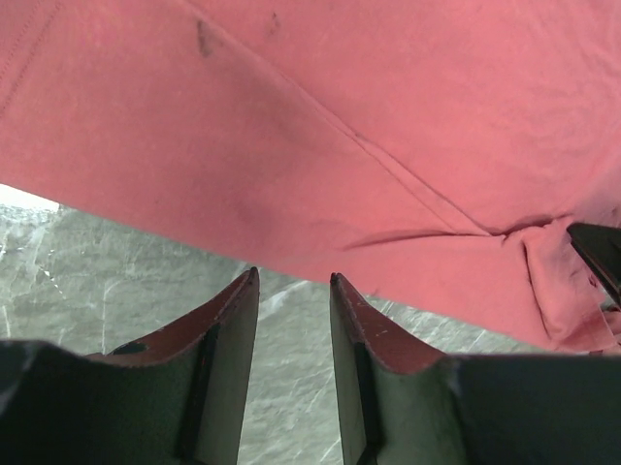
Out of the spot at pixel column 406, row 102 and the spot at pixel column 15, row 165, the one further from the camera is the spot at pixel column 406, row 102.
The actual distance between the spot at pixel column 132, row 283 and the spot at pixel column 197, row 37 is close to 143 millimetres.
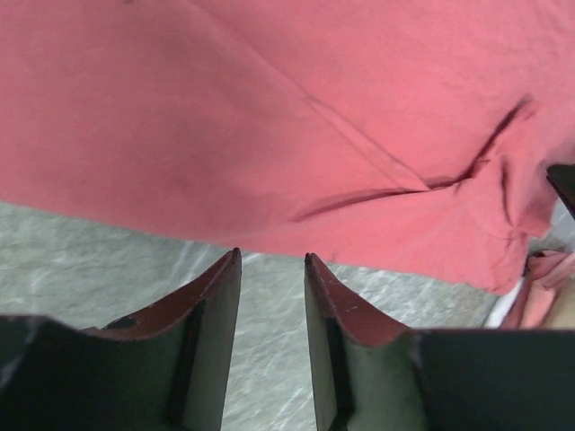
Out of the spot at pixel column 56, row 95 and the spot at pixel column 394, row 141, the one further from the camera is the spot at pixel column 394, row 141.
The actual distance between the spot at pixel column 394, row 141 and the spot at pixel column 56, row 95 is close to 218 millimetres.
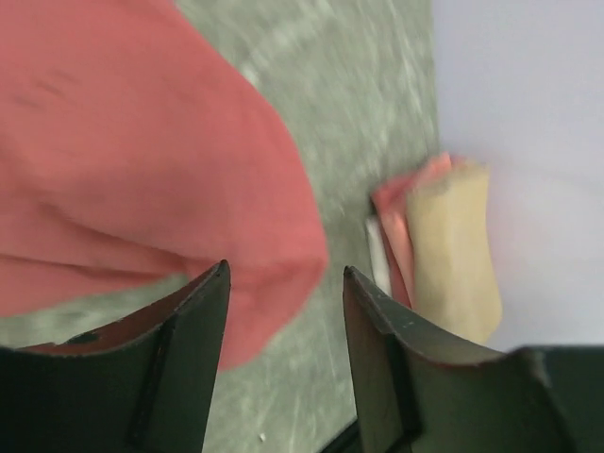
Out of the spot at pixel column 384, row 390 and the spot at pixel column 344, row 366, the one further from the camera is the spot at pixel column 344, row 366.
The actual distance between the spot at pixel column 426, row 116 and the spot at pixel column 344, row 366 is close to 389 millimetres.
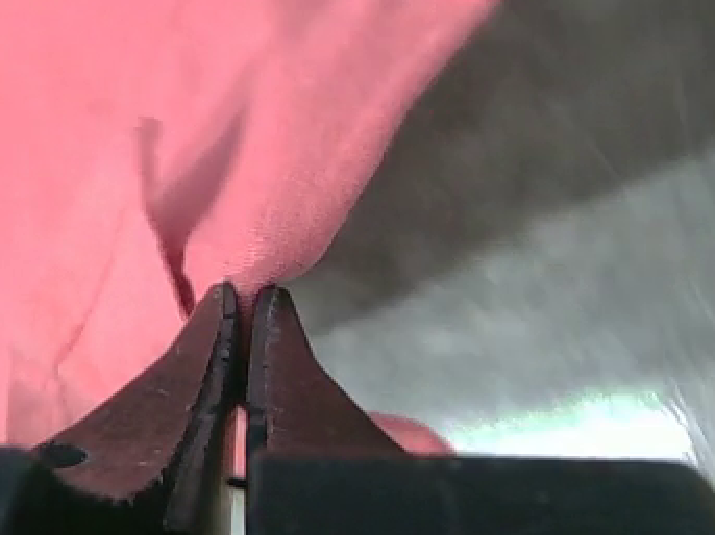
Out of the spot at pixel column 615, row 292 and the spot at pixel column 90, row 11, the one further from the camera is the spot at pixel column 90, row 11.
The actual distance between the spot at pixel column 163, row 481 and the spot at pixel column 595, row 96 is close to 284 millimetres.
